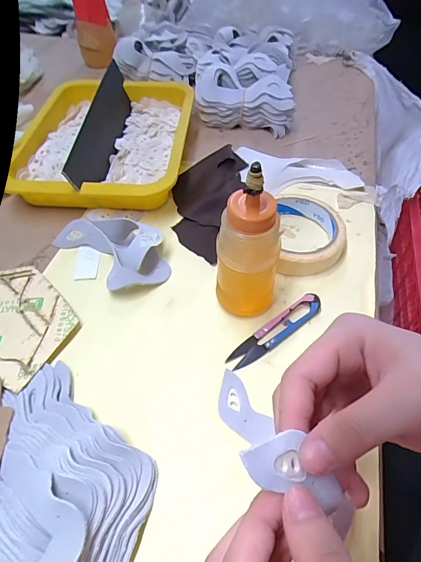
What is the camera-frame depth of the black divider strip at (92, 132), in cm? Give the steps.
Opposite edges: (123, 77), (76, 189)
True size parallel to the image plane: about 14.9 cm
Apparent size = sqrt((123 - 76)^2 + (189 - 77)^2) = 121 px
Focal length: about 370 px
Distance = focal length * true size / apparent size = 370 * 14.9 / 121 = 45.6 cm
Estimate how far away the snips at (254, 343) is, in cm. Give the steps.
Opposite edges: (226, 363), (317, 295)
True size parallel to the image plane: about 9.7 cm
Apparent size = sqrt((317 - 226)^2 + (363 - 295)^2) = 114 px
Distance = focal length * true size / apparent size = 370 * 9.7 / 114 = 31.5 cm
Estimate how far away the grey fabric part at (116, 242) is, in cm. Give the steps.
Opposite edges: (53, 244), (162, 242)
True size parallel to the image plane: about 10.8 cm
Apparent size = sqrt((162 - 53)^2 + (244 - 242)^2) = 109 px
Distance = focal length * true size / apparent size = 370 * 10.8 / 109 = 36.7 cm
